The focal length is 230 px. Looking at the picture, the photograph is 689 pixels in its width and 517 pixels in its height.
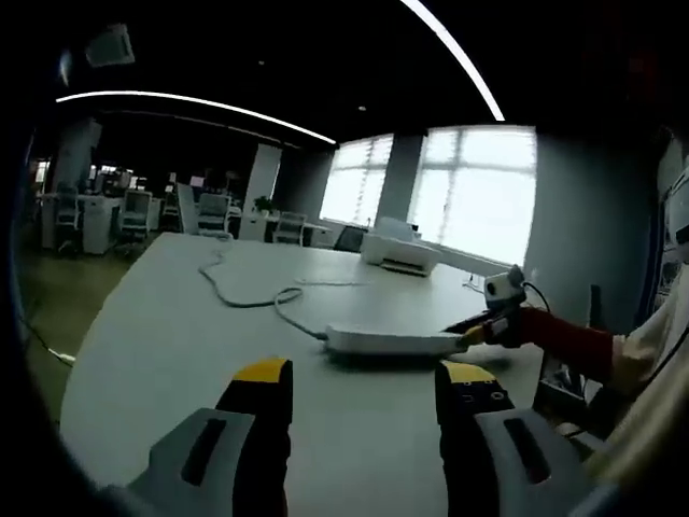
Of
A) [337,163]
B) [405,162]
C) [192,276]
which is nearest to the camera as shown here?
[192,276]

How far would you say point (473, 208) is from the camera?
8.210ft

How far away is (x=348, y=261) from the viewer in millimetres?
1113

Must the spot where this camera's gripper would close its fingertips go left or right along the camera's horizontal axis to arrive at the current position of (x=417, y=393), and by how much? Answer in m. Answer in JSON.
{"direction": "right", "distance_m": 0.074}

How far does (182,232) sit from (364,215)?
3.221 m

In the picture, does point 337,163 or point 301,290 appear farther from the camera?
point 337,163

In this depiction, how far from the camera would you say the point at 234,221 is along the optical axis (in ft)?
9.414

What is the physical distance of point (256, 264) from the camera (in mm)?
656

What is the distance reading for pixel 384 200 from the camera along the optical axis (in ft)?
11.541

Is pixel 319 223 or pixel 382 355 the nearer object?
pixel 382 355

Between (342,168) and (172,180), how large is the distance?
13.647 feet

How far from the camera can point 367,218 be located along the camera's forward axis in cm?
385.1

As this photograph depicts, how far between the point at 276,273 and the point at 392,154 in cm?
341.2

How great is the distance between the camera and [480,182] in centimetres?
241.0

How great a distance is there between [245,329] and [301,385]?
0.137 m

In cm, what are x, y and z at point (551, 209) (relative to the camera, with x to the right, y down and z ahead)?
(207.4, -53.2, 174.3)

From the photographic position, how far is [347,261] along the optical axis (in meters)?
1.107

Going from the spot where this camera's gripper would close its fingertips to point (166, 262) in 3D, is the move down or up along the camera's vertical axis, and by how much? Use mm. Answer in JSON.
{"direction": "up", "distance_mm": 41}

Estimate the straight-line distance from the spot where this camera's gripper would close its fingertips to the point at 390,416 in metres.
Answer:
0.139

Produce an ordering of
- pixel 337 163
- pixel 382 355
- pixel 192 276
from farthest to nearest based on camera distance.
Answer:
pixel 337 163 > pixel 192 276 > pixel 382 355

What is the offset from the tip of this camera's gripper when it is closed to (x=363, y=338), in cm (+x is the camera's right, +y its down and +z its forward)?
(0.7, 5.5, 16.1)

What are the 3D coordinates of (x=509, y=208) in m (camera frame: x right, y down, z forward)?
(1.723, -0.579, 2.140)

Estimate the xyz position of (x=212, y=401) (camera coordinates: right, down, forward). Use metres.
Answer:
(-0.137, 0.133, 0.146)

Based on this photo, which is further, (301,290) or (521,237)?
(521,237)

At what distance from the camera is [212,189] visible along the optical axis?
451.8cm

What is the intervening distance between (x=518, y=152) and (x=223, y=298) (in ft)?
9.896

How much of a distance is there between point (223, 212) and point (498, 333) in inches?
123.76
